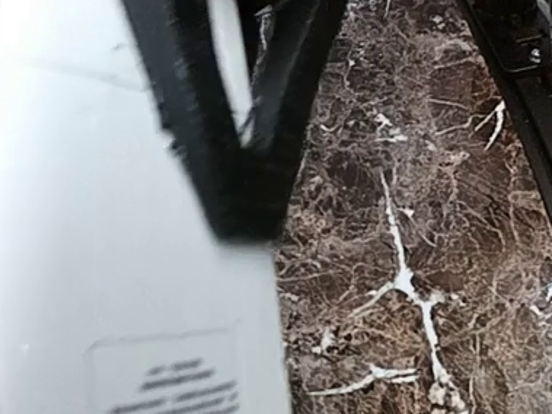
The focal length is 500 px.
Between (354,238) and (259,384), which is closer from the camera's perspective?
(259,384)

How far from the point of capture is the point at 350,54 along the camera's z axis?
507 mm

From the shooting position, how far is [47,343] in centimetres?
5.8

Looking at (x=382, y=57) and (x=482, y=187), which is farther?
(x=382, y=57)

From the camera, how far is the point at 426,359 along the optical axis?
0.981 feet

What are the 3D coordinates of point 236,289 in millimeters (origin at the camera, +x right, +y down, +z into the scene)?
(-6, 14, 83)

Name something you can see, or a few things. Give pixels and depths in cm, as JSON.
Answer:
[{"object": "remote", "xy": [117, 292], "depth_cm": 6.7}]

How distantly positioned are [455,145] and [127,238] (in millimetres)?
365

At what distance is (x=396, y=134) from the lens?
42.0 centimetres

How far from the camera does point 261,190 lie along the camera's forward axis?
86mm

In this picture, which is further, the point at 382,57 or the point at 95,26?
the point at 382,57

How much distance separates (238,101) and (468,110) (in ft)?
1.200

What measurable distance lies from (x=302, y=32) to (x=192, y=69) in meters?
0.032

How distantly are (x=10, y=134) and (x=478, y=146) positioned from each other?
37.8 cm

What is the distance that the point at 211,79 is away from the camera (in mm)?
78

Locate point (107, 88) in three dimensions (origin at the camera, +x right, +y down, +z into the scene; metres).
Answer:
(-0.026, -0.019, 0.073)

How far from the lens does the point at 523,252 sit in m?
0.314

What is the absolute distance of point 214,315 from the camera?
78mm
